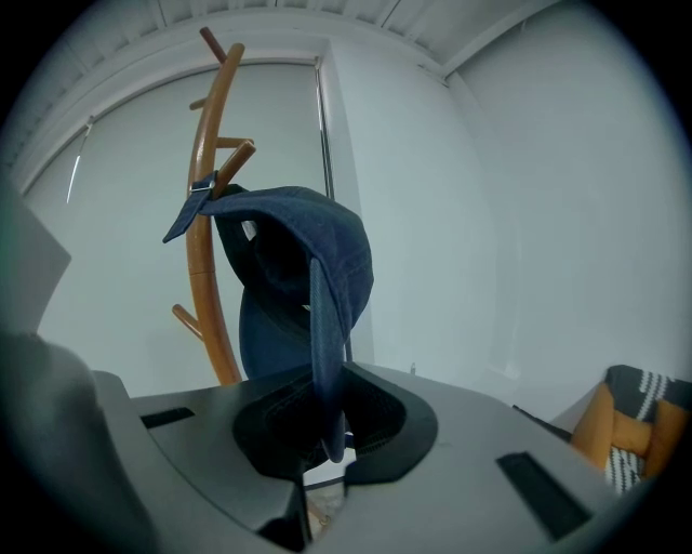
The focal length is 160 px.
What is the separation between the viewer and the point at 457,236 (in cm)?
66.4

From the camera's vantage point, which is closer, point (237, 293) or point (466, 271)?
point (237, 293)

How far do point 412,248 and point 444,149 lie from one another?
0.594 m

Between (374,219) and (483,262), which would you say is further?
(483,262)

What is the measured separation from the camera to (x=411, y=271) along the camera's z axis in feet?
1.900

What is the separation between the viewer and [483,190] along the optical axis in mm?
745

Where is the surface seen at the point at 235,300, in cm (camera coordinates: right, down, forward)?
(-43.8, 8.9, 56.7)

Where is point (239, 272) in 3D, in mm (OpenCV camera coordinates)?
(-102, -5, 140)

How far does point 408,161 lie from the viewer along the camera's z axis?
54.8 centimetres

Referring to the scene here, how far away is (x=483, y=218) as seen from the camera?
2.440 feet

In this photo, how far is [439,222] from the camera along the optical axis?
0.618m

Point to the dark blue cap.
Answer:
(308, 272)

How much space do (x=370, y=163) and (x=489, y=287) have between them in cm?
94.2

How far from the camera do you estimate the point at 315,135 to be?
2.039ft

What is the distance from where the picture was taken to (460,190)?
2.176 ft

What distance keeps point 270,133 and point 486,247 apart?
124.4 cm

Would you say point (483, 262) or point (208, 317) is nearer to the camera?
point (208, 317)

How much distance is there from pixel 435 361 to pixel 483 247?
0.673 m
